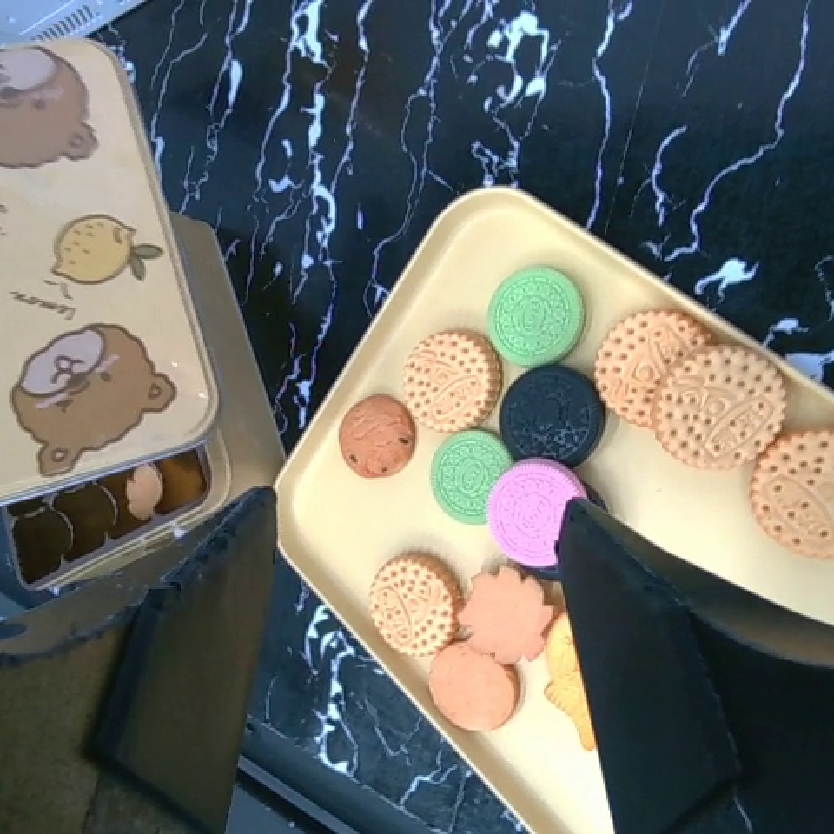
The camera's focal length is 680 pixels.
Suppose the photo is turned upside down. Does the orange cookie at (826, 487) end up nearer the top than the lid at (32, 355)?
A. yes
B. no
A.
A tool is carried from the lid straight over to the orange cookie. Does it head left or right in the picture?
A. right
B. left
A.
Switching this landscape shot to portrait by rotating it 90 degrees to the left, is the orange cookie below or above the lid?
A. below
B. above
B.
